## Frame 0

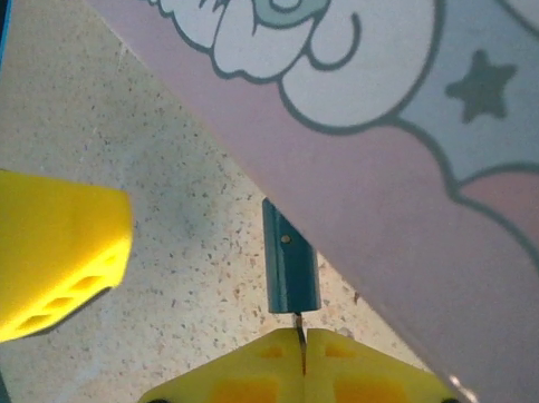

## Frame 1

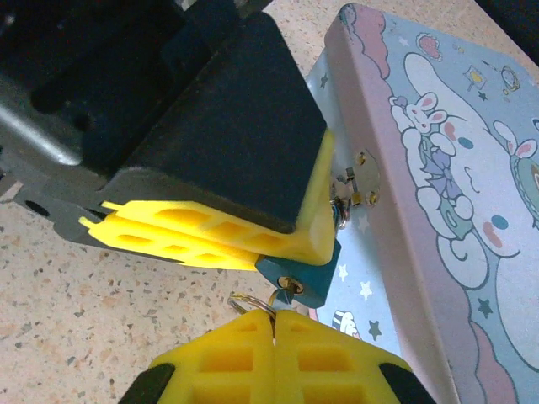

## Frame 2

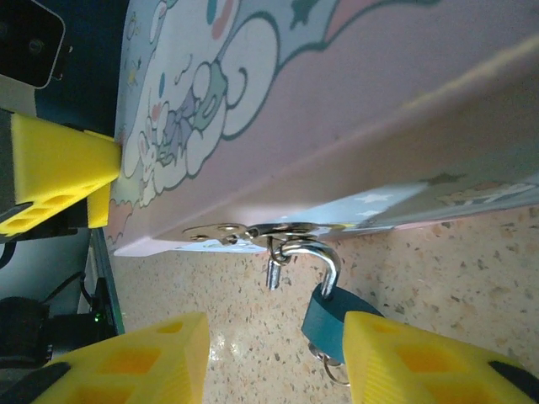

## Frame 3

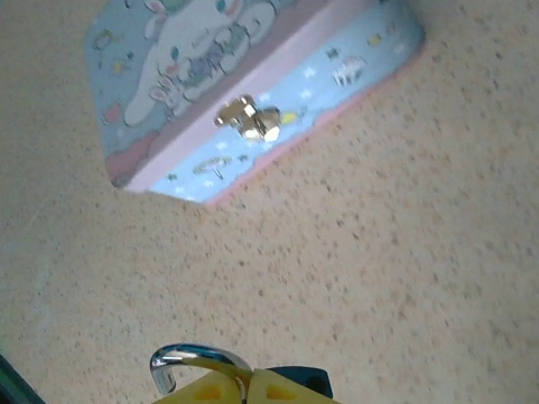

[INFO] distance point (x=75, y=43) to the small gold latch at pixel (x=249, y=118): 32.9 cm.
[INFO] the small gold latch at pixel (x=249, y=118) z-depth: 22.2 cm.
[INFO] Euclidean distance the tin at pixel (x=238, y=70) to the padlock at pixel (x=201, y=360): 14.6 cm.
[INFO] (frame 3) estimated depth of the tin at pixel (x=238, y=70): 20.2 cm.
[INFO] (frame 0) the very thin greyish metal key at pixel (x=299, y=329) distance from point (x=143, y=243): 15.8 cm.
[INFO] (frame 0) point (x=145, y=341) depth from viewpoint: 22.1 cm.
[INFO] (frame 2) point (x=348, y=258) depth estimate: 12.8 cm.
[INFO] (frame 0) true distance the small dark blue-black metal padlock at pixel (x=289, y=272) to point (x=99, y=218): 6.3 cm.
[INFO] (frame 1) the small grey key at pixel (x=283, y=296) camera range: 9.6 cm.
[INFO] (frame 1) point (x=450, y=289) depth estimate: 9.7 cm.
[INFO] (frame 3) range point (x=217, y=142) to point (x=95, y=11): 30.6 cm.
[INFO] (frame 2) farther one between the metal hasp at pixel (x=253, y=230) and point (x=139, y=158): Point (x=139, y=158).
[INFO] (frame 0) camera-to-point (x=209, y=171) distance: 19.2 cm.
